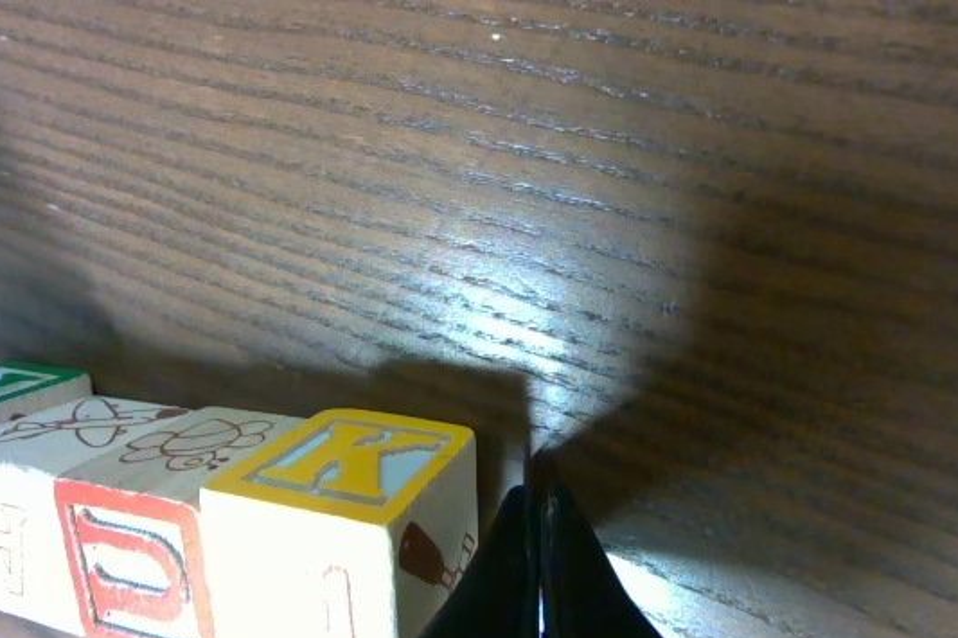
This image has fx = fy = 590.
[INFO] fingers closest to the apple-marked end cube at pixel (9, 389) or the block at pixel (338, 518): The block.
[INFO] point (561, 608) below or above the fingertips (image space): Below.
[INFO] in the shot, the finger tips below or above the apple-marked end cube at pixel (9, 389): Below.
